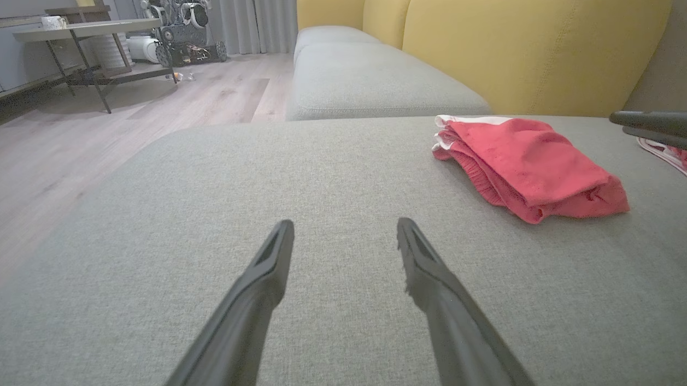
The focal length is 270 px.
> camera to pixel (147, 27) distance pls
a. 80.6 cm
b. 37.8 cm
c. 171.7 cm
c
> Of pixel (106, 75) and pixel (142, 349), which is a longer way from the camera?
a. pixel (142, 349)
b. pixel (106, 75)
b
> which one is more distant pixel (97, 130) or pixel (49, 296)
a. pixel (97, 130)
b. pixel (49, 296)
a
> depth of pixel (464, 229)
a. 41.1 cm
b. 25.0 cm
b
> Range to pixel (521, 52)?
a. 33.2 cm
b. 16.2 cm
c. 67.8 cm
d. 138.5 cm
c
> Give the 3D distance separating pixel (97, 130) and pixel (464, 229).
a. 401.6 cm
b. 184.7 cm
c. 39.1 cm
d. 85.0 cm
b
